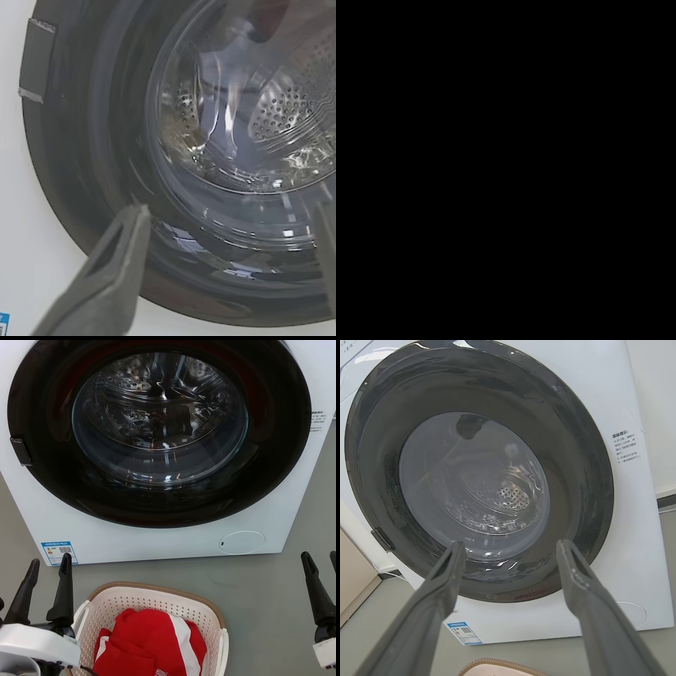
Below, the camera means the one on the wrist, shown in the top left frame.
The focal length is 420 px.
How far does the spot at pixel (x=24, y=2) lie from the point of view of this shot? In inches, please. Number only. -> 13.4
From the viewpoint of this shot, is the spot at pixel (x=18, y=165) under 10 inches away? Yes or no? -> no
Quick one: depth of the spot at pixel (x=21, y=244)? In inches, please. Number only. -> 18.1
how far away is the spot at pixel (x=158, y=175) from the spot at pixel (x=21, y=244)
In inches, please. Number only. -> 6.6
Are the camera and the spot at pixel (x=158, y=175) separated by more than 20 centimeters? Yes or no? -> yes
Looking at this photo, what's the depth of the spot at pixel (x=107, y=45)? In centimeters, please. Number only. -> 33.8
